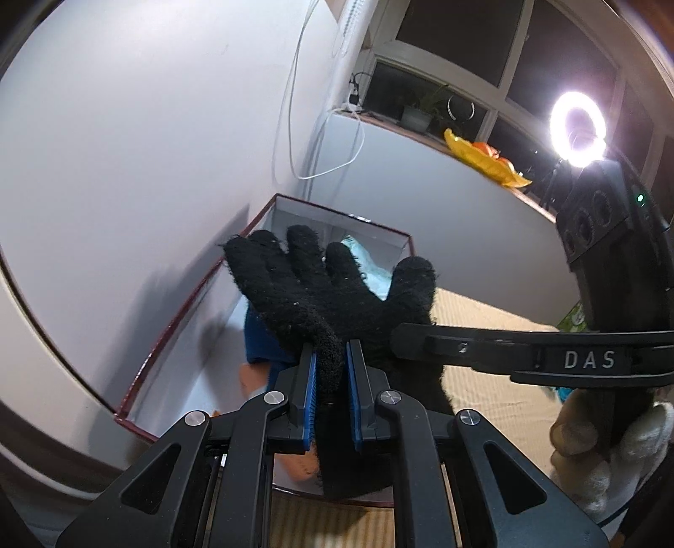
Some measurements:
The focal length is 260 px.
Estimate the depth separation of the spot at pixel (230, 384) relative to the spot at pixel (183, 380). Roughly is fine. Reply in plain English.

4 cm, approximately.

Estimate the depth separation of the spot at pixel (435, 225) relative to the spot at pixel (286, 432). Roughly is fine. Reply in plain English.

57 cm, approximately.

Estimate the depth separation of the spot at pixel (390, 105) relative to the spot at pixel (153, 414). Roughly is fine. Reply in plain English.

92 cm, approximately.

Tell me how far it is between the spot at pixel (183, 380) and the spot at pixel (404, 215). Roughly is fine. Reply in plain English.

~60 cm

How far is the spot at pixel (153, 414) to the spot at pixel (390, 105)? Roughly is fine. Reply in plain English.

Looks like 139 cm.

Distance, the spot at pixel (286, 432) to the spot at pixel (435, 225)? Roughly is fine. Reply in plain English.

That's roughly 67 cm.

